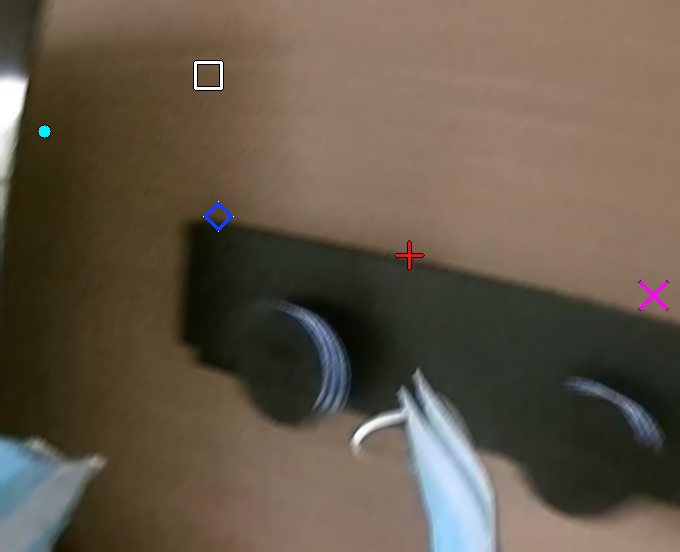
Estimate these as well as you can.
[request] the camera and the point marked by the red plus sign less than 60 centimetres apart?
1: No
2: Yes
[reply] 2
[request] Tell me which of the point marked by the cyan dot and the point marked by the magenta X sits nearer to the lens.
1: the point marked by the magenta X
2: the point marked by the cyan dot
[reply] 1
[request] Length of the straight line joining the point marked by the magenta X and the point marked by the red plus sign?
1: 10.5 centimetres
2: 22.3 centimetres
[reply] 1
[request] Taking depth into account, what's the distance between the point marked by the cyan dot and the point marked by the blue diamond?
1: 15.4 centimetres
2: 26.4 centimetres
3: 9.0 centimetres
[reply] 1
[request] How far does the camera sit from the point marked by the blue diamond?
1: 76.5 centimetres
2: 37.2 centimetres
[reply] 2
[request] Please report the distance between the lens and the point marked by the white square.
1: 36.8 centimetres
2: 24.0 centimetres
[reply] 1
